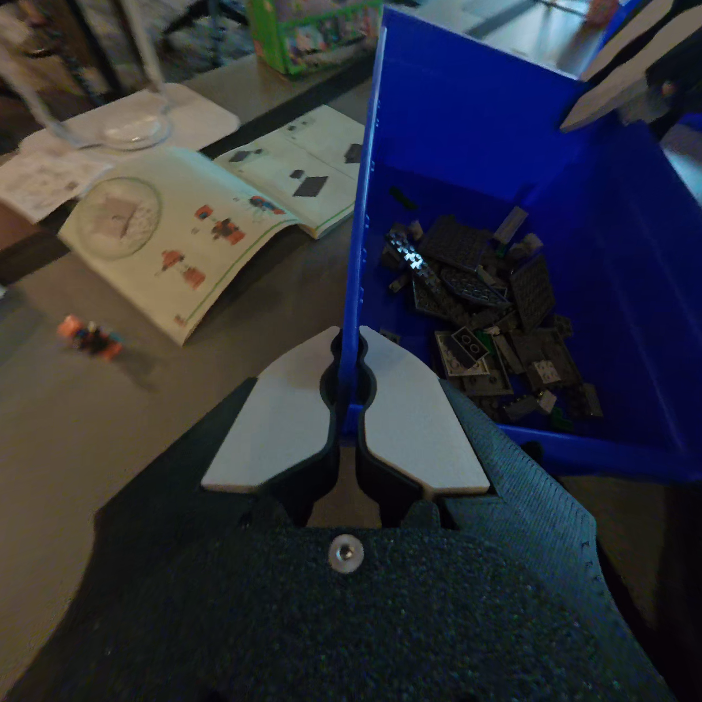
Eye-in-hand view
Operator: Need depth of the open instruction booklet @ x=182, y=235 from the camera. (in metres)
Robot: Around 0.262 m.
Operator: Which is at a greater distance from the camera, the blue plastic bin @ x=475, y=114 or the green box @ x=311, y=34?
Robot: The more distant is the green box.
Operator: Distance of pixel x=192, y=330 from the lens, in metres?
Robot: Close to 0.254 m.
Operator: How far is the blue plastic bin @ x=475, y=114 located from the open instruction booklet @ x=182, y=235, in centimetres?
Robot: About 28.0 cm, straight-line.
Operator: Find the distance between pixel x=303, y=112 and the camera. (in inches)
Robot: The camera is 16.6 in from pixel x=303, y=112.
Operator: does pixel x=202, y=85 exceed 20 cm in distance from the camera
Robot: yes
